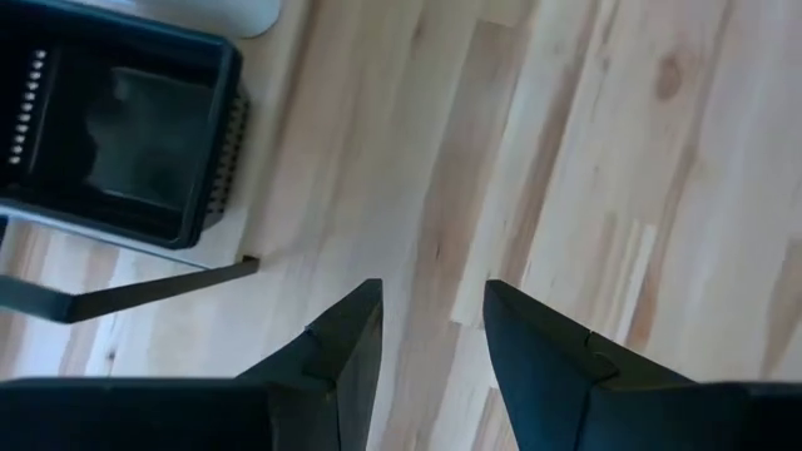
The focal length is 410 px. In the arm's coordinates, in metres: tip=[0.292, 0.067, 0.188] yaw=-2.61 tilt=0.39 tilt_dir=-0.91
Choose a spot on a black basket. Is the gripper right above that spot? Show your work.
Black basket: at (119, 125)
Going straight down, the gripper lands at: (432, 263)
Gap right in the picture ≈ -0.213 m
Gap up in the picture ≈ 0.095 m
Picture right, in the arm's axes = (cos(yaw), sin(yaw)) = (cos(-2.61), sin(-2.61)) = (-0.862, -0.507)
Picture up, in the arm's axes = (-sin(yaw), cos(yaw)) = (0.507, -0.862)
Move = gap right × picture right + gap up × picture up = -0.213 × (-0.862, -0.507) + 0.095 × (0.507, -0.862) = (0.232, 0.026) m
Goal = tip + move = (0.292, 0.067) + (0.232, 0.026) = (0.524, 0.093) m
Length of the move = √(0.232² + 0.026²) = 0.233 m
Lined up (within 0.02 m)? 0.233 ≥ 0.02, so no
